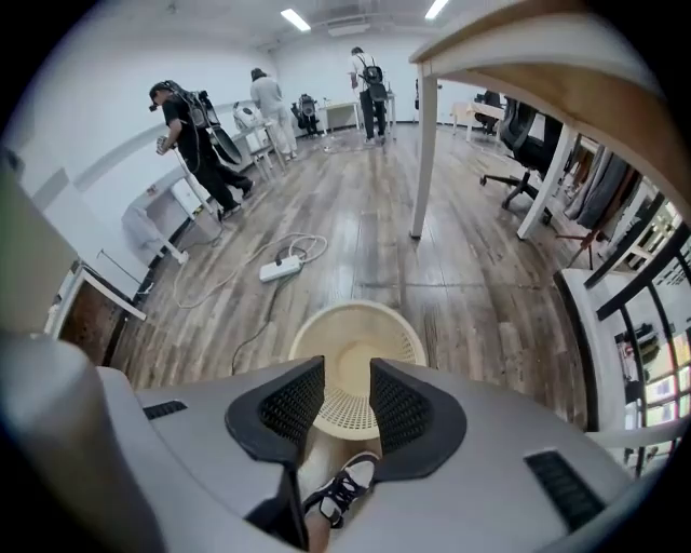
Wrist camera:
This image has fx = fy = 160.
What's the distance to the point at column 414, row 295 from the camera position in meters? -> 0.635
Between the point at column 414, row 295 and the point at column 258, row 327, how far is it in meters? -> 0.696
Can you tell how far the point at column 248, row 170 is from the camera in meters? -> 2.782
Next: depth of the point at column 292, row 135 minus depth of the point at column 483, row 230. (Unit: meters) -> 1.436
closer one? the point at column 258, row 327 / the point at column 200, row 254 -> point at column 258, row 327
Say the depth of the point at column 376, row 206. (Unit: meters) -> 1.046
